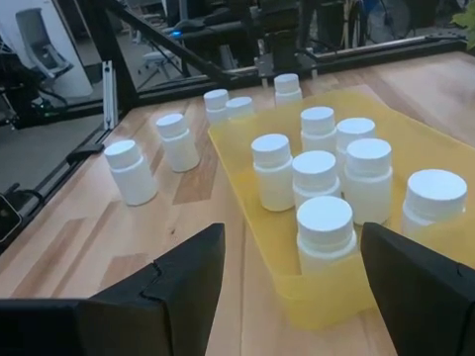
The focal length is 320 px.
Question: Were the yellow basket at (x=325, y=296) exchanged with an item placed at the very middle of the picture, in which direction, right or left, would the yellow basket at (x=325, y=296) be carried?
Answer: Left.

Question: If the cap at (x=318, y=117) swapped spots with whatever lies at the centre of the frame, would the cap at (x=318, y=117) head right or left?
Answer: Left.

